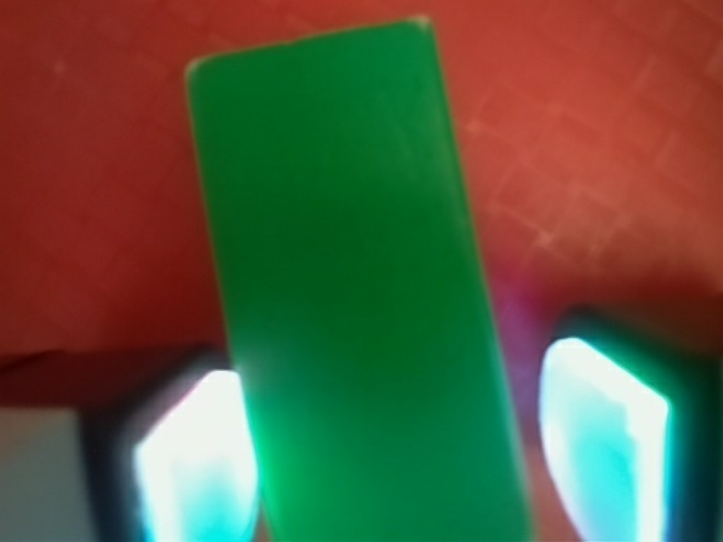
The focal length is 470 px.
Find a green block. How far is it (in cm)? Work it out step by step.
Location: (362, 338)
Endpoints: (228, 328), (483, 274)
Apparent size = sqrt((483 - 228)^2 + (328 - 274)^2) = 261 px
True size ≈ 3.0 cm
Depth = focal length * true size / apparent size = 470 * 3.0 / 261 = 5.4 cm
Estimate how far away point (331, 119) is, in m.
0.05
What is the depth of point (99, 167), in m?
0.07
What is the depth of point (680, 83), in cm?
6.6
